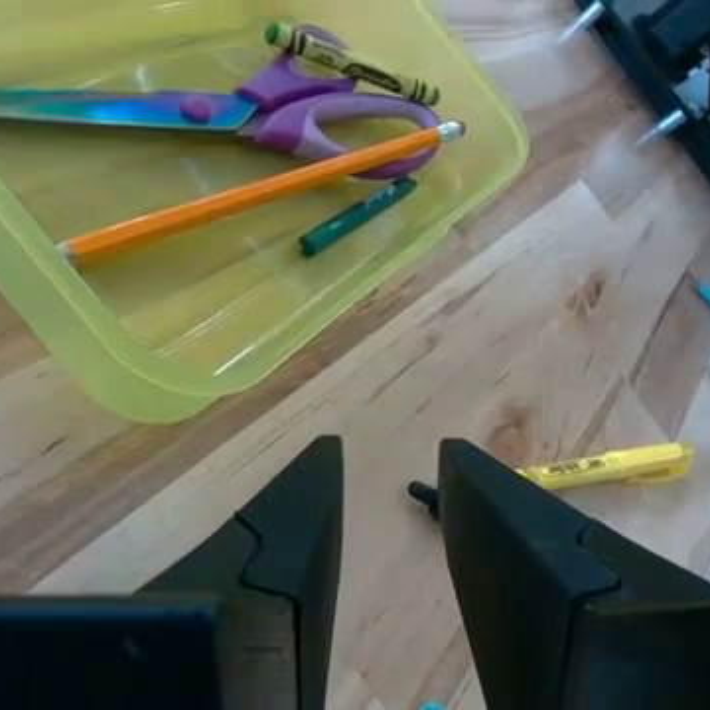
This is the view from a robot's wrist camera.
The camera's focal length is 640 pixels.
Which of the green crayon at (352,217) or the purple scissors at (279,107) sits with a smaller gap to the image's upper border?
The purple scissors.
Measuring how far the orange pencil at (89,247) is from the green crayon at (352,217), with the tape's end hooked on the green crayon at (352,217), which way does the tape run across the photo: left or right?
Left.
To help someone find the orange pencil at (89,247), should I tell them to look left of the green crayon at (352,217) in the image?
Yes.
